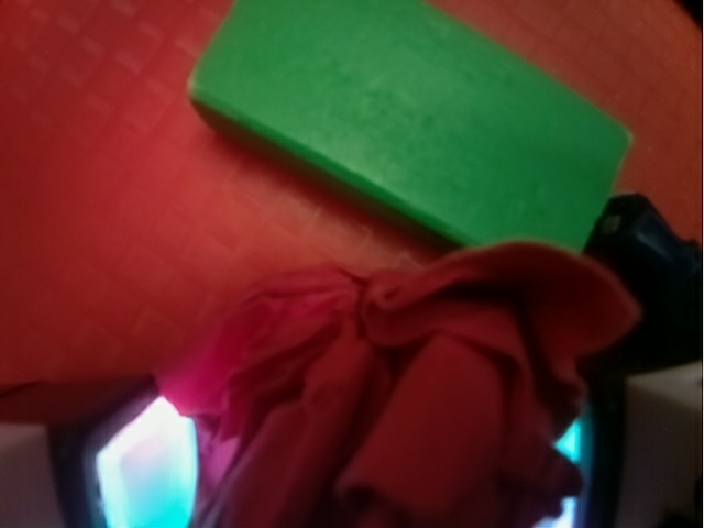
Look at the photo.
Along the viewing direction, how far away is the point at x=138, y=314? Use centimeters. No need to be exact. 6 cm
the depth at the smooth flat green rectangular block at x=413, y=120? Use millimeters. 50 mm
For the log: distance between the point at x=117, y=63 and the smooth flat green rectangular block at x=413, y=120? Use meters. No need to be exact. 0.05 m
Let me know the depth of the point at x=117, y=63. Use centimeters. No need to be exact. 6 cm
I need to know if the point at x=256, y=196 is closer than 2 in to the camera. no
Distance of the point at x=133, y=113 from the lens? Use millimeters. 62 mm
